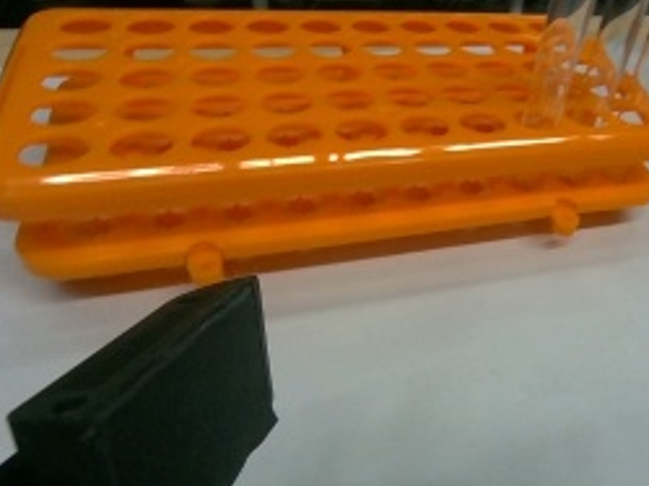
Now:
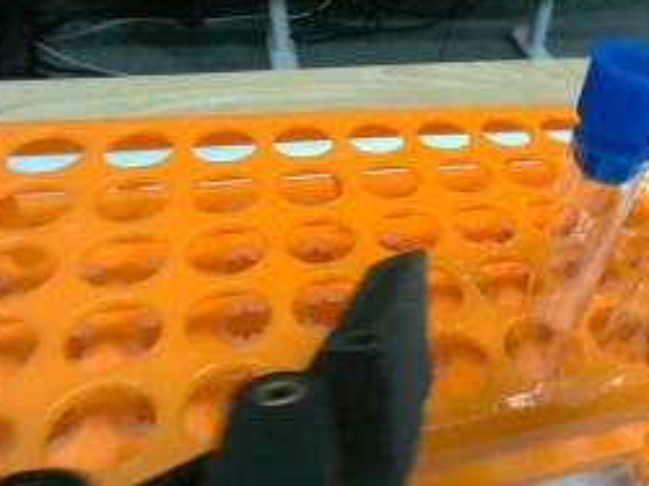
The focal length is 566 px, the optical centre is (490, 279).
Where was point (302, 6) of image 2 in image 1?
hidden
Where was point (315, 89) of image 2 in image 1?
hidden
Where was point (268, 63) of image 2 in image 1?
hidden
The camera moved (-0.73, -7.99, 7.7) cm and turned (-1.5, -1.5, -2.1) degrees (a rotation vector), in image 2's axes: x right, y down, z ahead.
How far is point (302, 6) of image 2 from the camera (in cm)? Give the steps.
Same point in image 1: hidden, so can't triangulate
Depth by eye ≈ 173.6 cm
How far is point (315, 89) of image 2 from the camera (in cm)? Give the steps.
Same point in image 1: hidden, so can't triangulate
Depth by eye ≈ 32.4 cm
